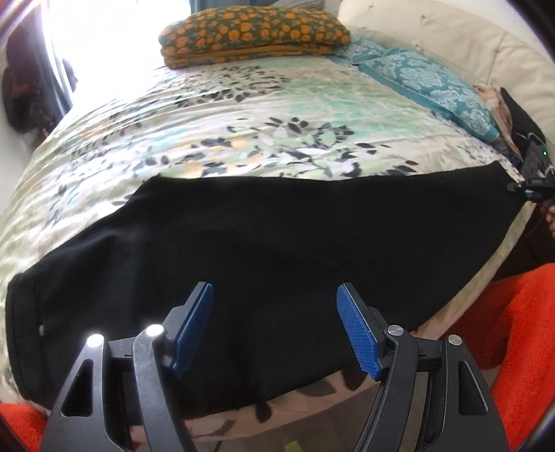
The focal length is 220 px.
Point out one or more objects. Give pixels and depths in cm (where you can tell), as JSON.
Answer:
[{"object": "teal pillow", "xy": [429, 84], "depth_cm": 53.9}, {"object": "folded orange-patterned blanket", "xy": [255, 36]}, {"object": "orange rug", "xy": [520, 334]}, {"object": "floral cover", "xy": [262, 109], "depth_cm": 44.5}]

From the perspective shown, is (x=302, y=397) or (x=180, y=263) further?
(x=180, y=263)

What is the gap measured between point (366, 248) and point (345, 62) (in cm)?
105.2

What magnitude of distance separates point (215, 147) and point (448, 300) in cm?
39.0

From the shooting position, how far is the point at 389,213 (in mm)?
243

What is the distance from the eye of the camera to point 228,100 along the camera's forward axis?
0.481 metres

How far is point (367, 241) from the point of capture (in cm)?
21.7

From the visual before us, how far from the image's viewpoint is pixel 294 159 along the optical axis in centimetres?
31.7

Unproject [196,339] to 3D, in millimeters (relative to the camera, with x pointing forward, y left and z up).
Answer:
(82, 35, -49)

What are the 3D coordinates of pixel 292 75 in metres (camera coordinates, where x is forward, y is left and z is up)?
(0.662, -0.054, 0.541)

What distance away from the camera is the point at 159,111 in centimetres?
44.8

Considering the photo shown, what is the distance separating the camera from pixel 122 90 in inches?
26.13

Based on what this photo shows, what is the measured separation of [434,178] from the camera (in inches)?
11.57

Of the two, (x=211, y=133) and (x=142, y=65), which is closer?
(x=211, y=133)

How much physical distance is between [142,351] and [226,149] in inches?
12.86

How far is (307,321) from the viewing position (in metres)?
0.169

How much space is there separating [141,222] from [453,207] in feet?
1.386

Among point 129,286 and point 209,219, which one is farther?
point 209,219
